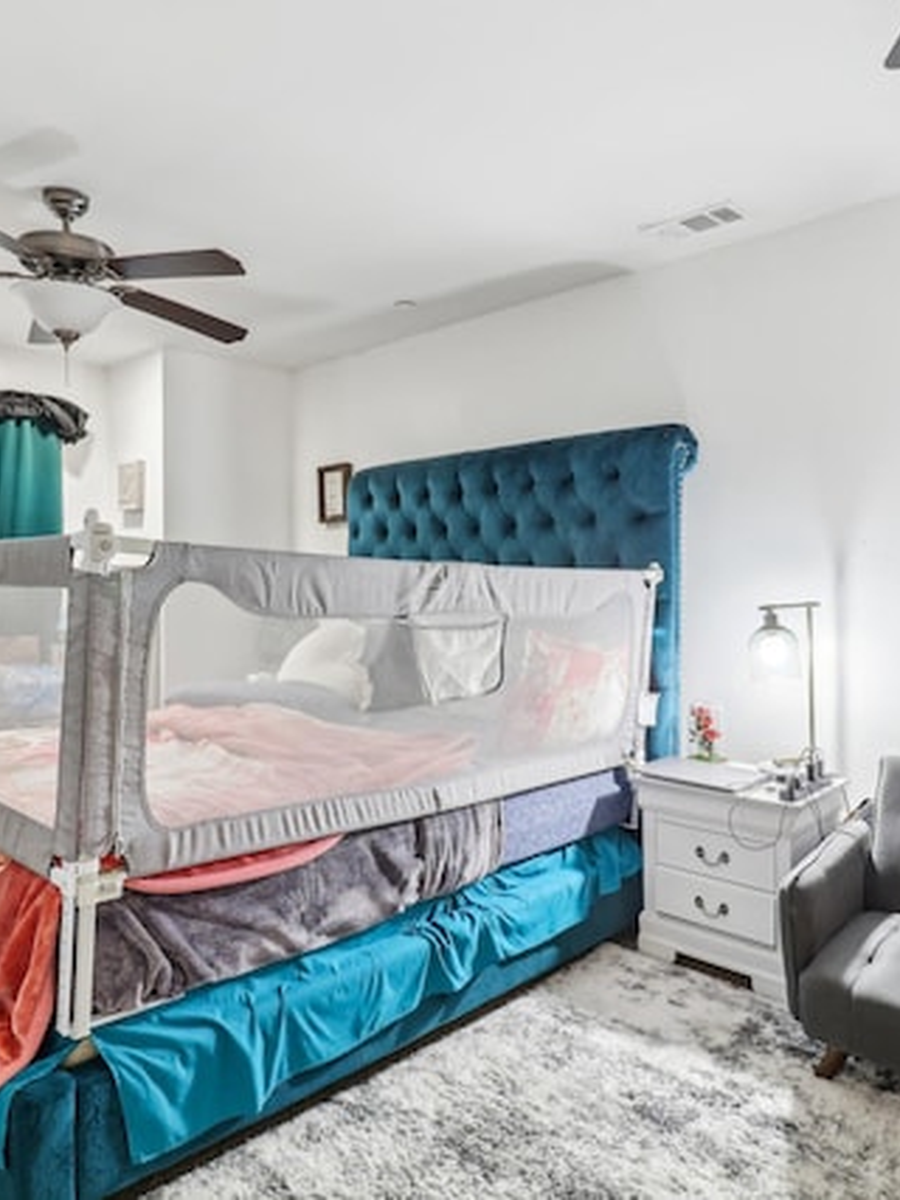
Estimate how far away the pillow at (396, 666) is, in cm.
224.8
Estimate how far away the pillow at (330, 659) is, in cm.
209.2
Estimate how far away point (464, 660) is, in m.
2.451
